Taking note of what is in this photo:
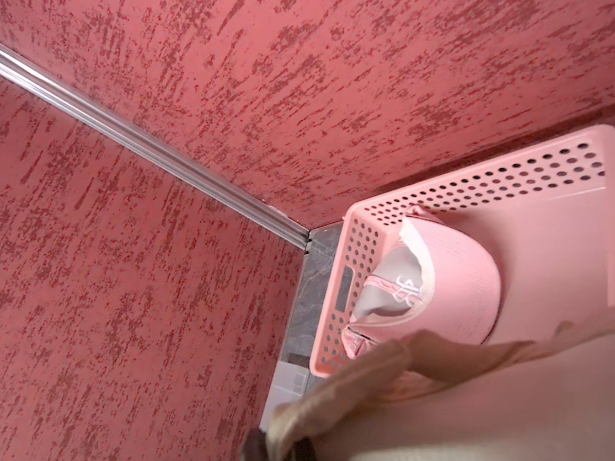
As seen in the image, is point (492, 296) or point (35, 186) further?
point (35, 186)

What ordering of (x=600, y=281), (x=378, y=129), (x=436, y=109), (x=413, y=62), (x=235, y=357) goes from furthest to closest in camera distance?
(x=235, y=357) → (x=378, y=129) → (x=436, y=109) → (x=413, y=62) → (x=600, y=281)

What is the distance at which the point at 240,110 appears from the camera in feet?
1.856

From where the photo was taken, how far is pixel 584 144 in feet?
1.252

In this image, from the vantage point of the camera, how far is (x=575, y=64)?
0.391 metres

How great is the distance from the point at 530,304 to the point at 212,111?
492mm

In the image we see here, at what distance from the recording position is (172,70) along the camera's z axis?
525 mm

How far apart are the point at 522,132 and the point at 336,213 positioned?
14.70 inches

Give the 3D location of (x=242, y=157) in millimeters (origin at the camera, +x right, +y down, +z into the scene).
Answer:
(-123, -126, 684)

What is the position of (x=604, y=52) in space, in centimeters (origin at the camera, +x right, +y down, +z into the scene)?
(27.2, -15.3, 37.5)

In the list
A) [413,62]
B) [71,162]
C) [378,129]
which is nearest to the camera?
[413,62]

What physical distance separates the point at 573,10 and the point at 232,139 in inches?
18.28

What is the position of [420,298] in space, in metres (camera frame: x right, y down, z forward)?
(0.146, 0.084, 0.504)

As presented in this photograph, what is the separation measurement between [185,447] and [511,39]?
2.442 ft

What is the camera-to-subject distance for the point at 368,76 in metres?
0.458

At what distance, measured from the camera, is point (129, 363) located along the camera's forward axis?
628 millimetres

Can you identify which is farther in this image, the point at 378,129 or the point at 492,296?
the point at 378,129

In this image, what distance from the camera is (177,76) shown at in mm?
531

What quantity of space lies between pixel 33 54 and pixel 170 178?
0.287 m

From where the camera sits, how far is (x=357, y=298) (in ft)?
1.904

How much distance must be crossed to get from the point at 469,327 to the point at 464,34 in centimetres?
29.1

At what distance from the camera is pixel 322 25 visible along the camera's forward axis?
409 mm

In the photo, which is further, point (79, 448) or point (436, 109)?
point (79, 448)
